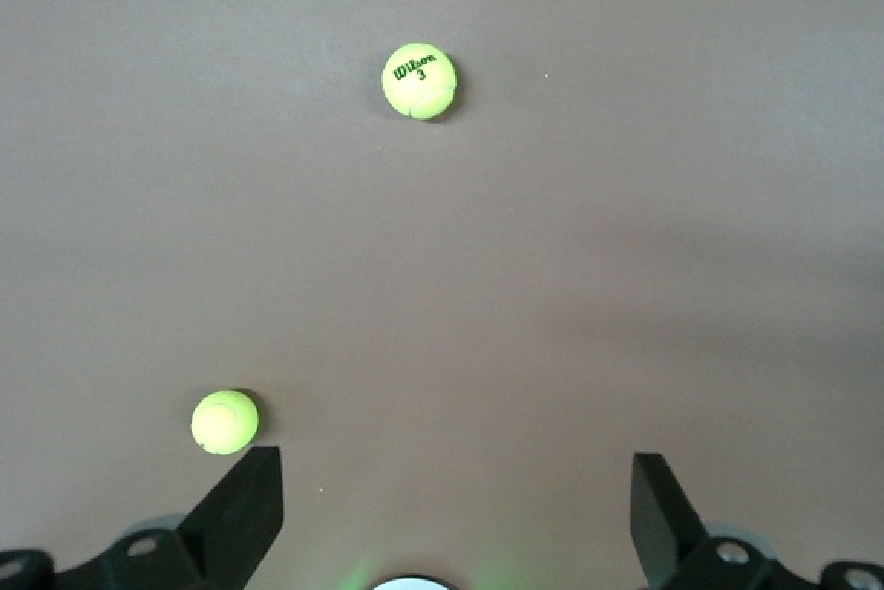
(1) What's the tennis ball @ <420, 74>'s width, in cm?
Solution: 6.7 centimeters.
